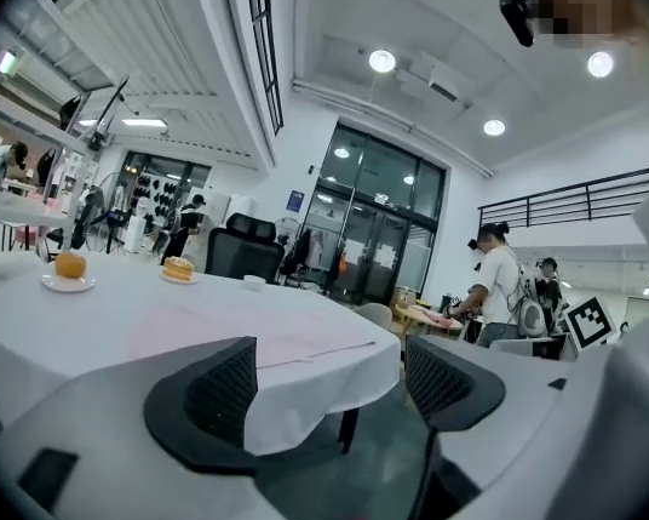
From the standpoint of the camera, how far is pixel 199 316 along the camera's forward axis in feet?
1.345

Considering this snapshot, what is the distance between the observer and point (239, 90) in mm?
1461

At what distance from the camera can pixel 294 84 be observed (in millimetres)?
3354

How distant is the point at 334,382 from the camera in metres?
0.411

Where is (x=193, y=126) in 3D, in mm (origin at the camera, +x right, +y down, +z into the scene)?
(-2576, -2511, 2558)

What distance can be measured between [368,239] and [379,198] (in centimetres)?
110.9

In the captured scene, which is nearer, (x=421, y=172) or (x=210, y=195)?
(x=210, y=195)

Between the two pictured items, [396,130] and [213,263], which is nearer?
[213,263]

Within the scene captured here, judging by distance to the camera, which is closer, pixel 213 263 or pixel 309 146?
pixel 213 263

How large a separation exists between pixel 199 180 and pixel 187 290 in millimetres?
4552

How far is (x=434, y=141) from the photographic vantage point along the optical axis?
3.890 metres

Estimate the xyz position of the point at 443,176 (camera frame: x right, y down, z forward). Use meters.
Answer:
(3.653, -2.527, 4.599)

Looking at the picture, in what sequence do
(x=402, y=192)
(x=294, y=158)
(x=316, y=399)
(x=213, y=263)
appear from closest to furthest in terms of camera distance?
(x=316, y=399) → (x=213, y=263) → (x=294, y=158) → (x=402, y=192)

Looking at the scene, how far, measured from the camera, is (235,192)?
3698 millimetres

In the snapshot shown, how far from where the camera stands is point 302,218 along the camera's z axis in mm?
3907

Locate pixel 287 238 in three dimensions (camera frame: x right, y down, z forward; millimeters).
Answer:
(-700, -408, 3391)

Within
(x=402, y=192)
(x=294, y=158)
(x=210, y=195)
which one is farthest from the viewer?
(x=402, y=192)

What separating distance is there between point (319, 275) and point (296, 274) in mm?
542

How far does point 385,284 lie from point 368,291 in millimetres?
499

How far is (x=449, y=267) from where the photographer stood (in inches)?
172.92

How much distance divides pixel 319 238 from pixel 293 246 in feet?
1.899

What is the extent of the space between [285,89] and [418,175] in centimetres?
415.4

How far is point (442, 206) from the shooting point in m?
4.509
